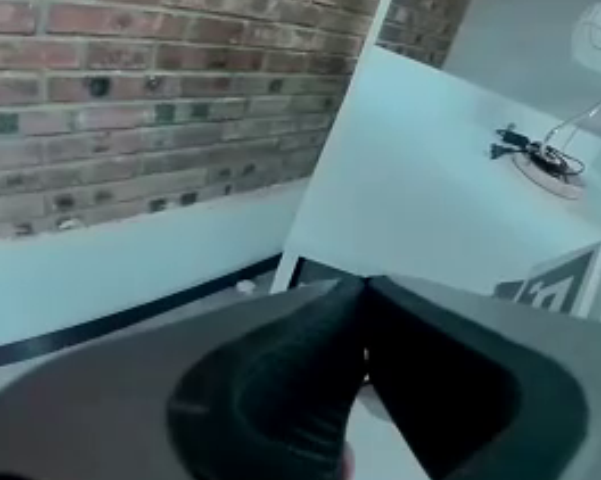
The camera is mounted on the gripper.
* **point column 140, row 80 range from camera (mm):** 565
* **depth diff point column 187, row 53 - point column 420, row 208 (mm):** 185
* **which nearer point column 479, row 105 vs point column 322, row 178:** point column 322, row 178
